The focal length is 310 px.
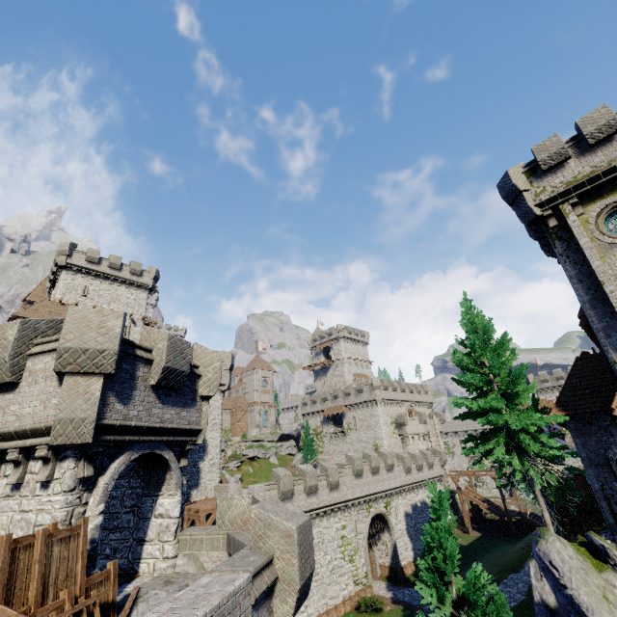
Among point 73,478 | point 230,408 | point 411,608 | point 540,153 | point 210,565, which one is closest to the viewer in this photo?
point 73,478

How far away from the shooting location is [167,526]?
410 inches

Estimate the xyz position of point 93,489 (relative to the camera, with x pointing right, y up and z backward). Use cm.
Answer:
(-582, -488, -834)

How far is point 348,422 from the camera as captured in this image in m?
57.4

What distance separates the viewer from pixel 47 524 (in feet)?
22.4

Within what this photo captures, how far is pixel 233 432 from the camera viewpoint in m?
72.8

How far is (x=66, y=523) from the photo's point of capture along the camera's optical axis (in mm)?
7547

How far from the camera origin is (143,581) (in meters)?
9.62

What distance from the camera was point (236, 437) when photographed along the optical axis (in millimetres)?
71125

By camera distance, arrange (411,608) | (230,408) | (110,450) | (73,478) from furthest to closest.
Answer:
(230,408)
(411,608)
(110,450)
(73,478)

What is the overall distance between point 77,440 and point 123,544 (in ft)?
18.3

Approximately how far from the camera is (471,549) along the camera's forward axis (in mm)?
39719

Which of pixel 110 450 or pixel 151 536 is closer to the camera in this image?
pixel 110 450

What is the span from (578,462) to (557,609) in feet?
180

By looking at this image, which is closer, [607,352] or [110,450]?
[110,450]

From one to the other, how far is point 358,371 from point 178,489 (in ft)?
204

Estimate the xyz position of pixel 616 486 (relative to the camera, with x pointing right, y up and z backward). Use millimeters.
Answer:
(15702, -9067, -15727)

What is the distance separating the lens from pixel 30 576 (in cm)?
617

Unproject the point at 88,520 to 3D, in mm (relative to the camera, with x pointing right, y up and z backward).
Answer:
(-5300, -5091, -7422)

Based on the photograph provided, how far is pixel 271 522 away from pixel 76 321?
748cm

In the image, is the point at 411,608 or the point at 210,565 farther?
the point at 411,608

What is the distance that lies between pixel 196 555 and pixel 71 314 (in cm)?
858

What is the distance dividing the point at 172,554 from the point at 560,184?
993 inches
